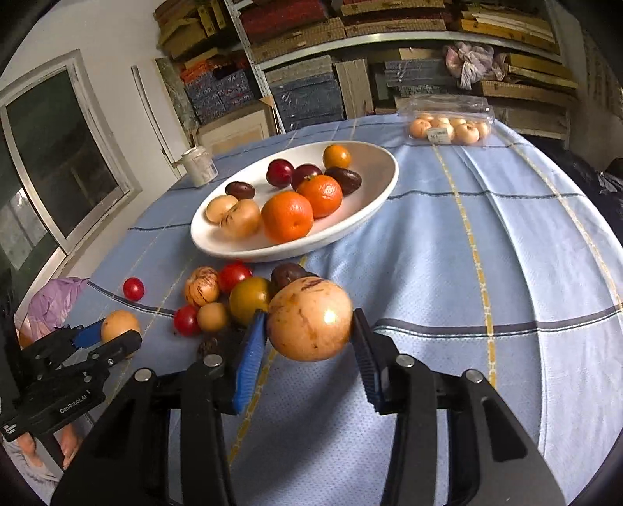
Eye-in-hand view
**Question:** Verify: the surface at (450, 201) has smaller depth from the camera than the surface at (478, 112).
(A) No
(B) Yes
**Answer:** B

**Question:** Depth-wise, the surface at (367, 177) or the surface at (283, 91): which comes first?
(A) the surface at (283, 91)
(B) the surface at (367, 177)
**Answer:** B

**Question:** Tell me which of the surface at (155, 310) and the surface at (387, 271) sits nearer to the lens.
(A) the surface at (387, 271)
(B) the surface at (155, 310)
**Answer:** A

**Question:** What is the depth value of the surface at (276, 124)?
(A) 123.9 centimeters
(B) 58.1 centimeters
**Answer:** A

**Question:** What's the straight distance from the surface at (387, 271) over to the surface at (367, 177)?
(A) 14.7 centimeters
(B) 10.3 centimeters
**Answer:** A

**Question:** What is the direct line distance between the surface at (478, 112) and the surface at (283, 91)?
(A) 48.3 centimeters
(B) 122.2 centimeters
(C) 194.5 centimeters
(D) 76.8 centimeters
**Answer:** B

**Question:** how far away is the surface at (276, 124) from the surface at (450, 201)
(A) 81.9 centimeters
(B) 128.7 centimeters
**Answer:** B

